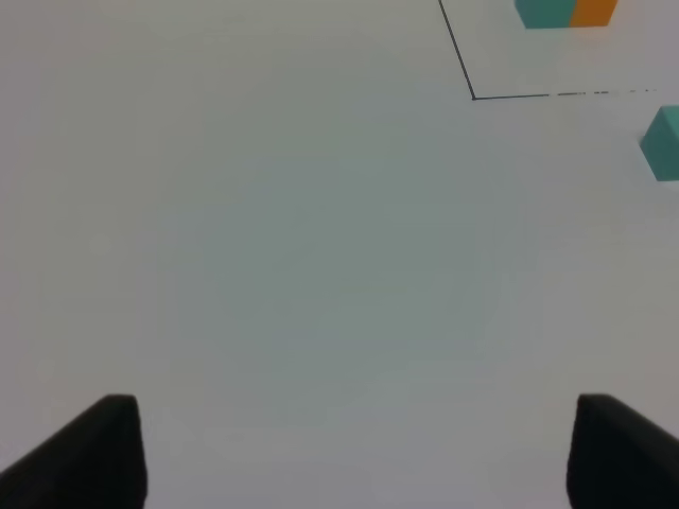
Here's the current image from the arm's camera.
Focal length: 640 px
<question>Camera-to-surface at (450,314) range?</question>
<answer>406 mm</answer>
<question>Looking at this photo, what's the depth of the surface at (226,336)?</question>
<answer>388 mm</answer>
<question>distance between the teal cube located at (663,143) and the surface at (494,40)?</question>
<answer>187 mm</answer>
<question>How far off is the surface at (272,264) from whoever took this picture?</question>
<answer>425 mm</answer>
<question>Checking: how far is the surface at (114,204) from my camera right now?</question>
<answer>452 mm</answer>
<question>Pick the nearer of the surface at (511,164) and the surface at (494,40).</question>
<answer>The surface at (511,164)</answer>
